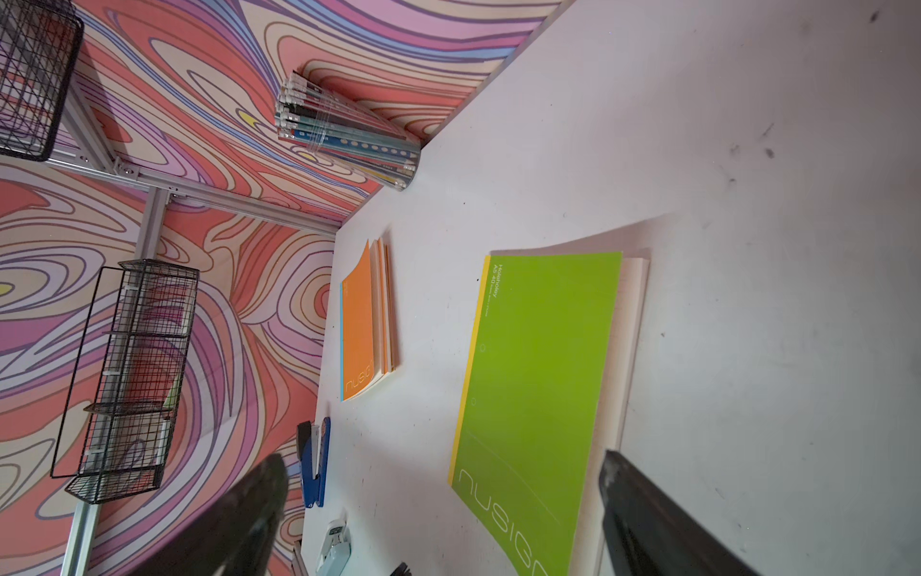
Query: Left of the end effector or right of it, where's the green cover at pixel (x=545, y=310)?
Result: Right
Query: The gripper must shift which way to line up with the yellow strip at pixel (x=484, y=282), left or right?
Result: Right
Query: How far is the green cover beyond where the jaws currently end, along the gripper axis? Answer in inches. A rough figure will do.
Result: 6 inches
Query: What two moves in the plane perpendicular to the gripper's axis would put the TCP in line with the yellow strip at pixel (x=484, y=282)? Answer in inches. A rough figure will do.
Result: 1 inch right / 2 inches down
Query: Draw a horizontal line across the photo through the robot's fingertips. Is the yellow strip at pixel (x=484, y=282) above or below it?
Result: Above
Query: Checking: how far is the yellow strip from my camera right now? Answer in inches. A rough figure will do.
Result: 13 inches
